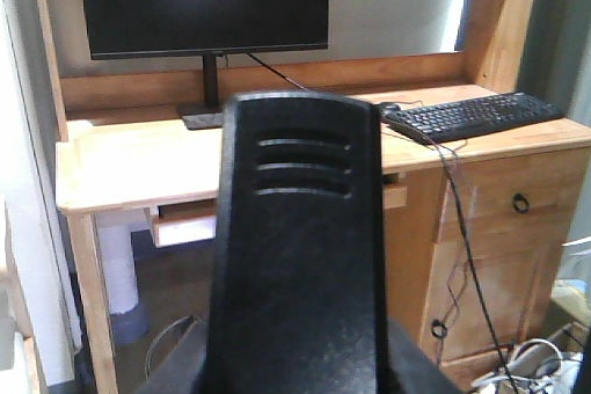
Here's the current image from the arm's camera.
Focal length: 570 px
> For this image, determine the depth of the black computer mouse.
Approximately 1.345 m
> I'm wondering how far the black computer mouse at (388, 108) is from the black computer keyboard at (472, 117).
Approximately 0.190 m
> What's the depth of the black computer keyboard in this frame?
Approximately 1.309 m
